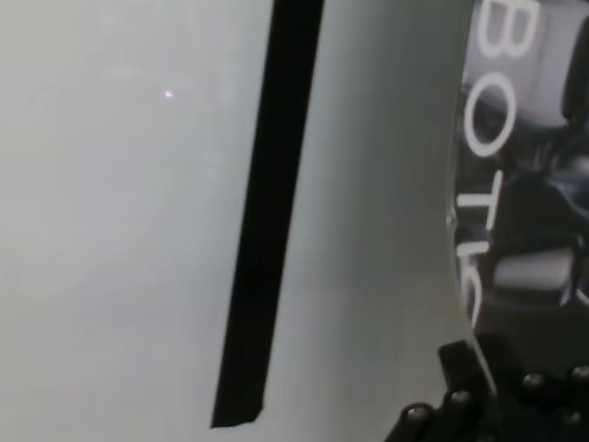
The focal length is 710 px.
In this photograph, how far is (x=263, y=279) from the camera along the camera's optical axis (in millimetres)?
200

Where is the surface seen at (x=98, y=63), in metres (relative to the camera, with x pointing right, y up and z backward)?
(-0.043, 0.035, -0.160)

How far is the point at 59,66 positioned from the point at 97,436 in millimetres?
91

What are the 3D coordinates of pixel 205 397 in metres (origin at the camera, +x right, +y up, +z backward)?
(-0.025, -0.049, -0.198)

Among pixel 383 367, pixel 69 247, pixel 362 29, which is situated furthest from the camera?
pixel 383 367

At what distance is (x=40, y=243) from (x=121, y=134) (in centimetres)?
3.1

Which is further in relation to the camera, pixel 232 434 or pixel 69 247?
pixel 232 434

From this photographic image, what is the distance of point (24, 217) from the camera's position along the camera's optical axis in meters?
0.159

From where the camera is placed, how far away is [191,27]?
6.70 inches

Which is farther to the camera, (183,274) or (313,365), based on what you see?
(313,365)

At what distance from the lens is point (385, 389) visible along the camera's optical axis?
0.778 ft

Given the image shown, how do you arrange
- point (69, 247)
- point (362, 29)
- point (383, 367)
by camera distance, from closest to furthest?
point (69, 247) < point (362, 29) < point (383, 367)

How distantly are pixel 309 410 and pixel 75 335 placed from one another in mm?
80

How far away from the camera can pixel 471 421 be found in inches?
5.86

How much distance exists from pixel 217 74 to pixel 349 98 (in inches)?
1.70

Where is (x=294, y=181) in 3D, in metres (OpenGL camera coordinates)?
(0.000, 0.011, -0.198)

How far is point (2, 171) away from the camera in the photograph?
0.154 metres

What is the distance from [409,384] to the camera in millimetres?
244

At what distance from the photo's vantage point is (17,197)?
0.515ft

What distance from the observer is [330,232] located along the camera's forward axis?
0.690 feet

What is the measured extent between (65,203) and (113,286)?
2.4 cm

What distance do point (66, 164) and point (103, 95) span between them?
18mm
